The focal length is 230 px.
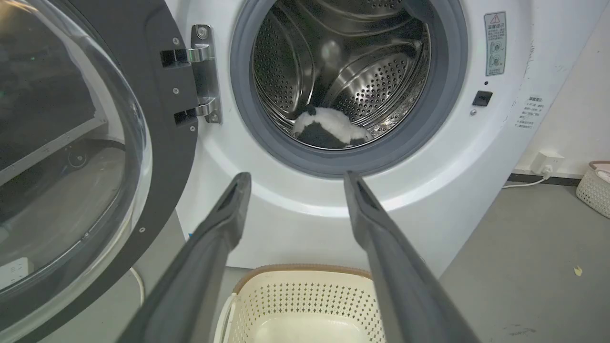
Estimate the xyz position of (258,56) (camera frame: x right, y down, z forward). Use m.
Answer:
(-0.071, -0.186, 0.395)

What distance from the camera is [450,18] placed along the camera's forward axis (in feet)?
0.936

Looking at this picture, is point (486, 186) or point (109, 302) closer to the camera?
point (486, 186)

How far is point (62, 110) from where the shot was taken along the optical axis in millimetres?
220

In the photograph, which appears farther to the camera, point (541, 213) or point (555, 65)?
point (541, 213)

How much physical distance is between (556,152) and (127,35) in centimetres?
143.6

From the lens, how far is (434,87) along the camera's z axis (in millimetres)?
353

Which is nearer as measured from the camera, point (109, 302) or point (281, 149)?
point (281, 149)

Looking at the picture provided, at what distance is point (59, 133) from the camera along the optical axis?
0.748 ft

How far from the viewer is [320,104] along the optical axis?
521 mm

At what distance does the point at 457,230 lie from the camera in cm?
45.6

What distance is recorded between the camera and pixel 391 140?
1.399ft

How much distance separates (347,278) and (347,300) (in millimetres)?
67

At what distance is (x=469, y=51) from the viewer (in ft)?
1.010

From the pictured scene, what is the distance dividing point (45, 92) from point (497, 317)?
89.0 cm

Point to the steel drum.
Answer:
(371,81)

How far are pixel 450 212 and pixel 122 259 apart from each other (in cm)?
53.2

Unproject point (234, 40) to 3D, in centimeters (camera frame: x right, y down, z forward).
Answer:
(-9.2, -17.5, 32.1)
